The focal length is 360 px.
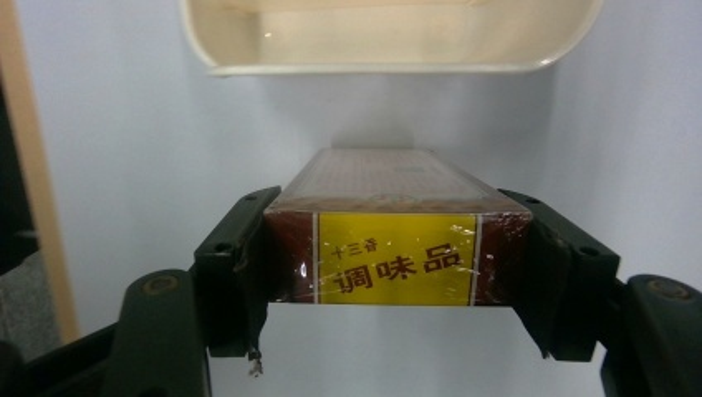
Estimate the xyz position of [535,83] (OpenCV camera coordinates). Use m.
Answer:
(0.103, -0.064, 0.199)

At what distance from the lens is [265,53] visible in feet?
0.640

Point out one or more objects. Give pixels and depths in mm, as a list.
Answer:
- brown seasoning box (398, 240): 77 mm

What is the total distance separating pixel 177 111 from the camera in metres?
0.208

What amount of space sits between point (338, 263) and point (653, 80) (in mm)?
221

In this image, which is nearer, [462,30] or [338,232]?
[338,232]

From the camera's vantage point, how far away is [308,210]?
7.6 centimetres

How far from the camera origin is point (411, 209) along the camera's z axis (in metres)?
0.079

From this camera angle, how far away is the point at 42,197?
0.754ft

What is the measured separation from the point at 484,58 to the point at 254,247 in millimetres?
161

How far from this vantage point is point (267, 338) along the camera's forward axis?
244 mm

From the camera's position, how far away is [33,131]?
22.0cm

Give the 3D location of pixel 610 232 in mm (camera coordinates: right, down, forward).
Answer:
(159, 21, 219)

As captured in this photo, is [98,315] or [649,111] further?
[98,315]

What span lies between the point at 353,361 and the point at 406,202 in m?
0.198

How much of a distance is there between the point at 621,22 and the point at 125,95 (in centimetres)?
27.7

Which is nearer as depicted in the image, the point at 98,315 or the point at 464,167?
the point at 464,167

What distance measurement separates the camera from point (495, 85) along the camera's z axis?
199 mm
